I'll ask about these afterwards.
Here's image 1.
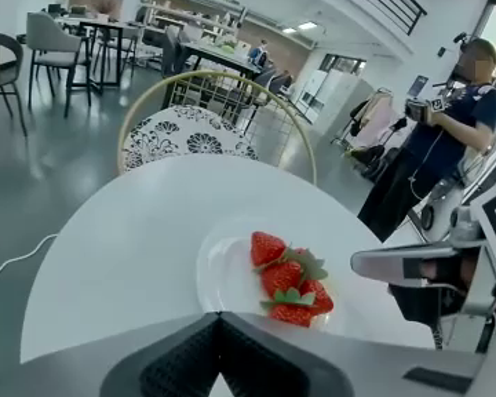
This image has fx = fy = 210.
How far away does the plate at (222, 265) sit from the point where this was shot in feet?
approximately 0.6 ft
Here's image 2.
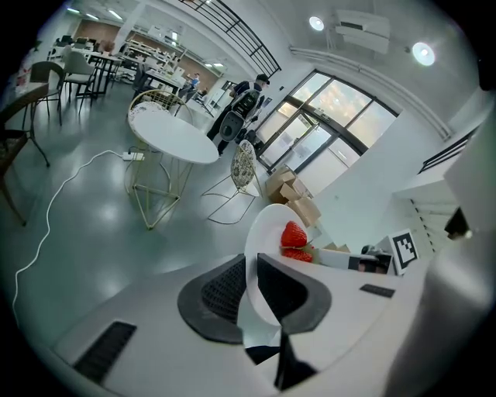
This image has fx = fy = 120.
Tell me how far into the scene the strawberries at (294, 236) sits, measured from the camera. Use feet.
approximately 0.5 ft
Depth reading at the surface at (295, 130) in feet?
approximately 11.3 ft
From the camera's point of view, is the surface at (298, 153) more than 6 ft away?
yes
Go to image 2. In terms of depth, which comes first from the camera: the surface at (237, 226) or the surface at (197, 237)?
the surface at (197, 237)
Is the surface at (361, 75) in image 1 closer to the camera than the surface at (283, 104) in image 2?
no
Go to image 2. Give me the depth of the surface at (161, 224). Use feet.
approximately 2.5 ft
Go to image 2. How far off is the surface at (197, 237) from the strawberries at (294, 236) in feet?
approximately 3.2 ft
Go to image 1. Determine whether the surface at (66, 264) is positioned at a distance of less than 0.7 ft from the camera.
yes
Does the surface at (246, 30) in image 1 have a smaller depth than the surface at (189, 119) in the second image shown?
no
